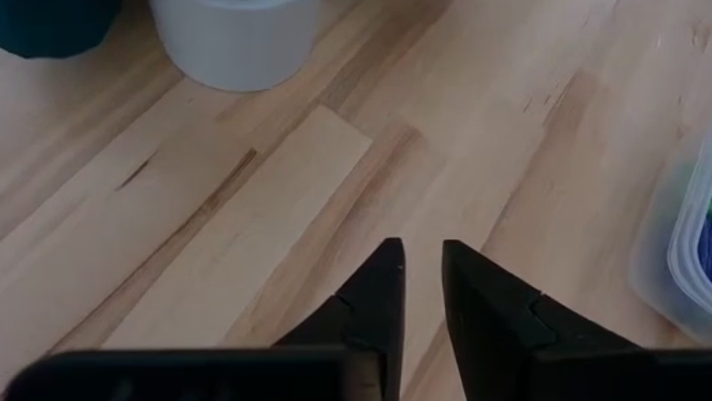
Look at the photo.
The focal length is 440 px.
The distance between the lens and the point at x=607, y=151 is 313 millimetres.
The distance between the lens and the point at x=74, y=43 is 215 millimetres.
The distance between the lens and the point at x=144, y=91 is 259 millimetres.
The distance between the lens and the point at x=396, y=260 is 91 millimetres.
The distance between the lens and the point at x=126, y=285 is 228 millimetres.
